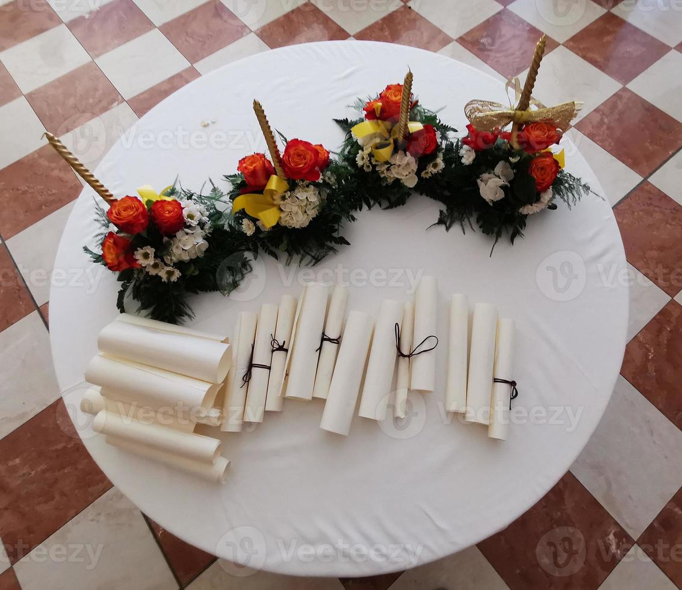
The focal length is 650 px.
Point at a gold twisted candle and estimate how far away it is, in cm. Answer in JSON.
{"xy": [529, 85], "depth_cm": 129.7}
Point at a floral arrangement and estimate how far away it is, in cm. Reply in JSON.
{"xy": [169, 248], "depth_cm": 134.8}
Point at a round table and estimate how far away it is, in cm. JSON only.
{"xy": [385, 257], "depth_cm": 143.3}
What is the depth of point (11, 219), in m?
2.135
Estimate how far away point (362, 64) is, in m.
1.641
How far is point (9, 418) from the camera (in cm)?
184.7
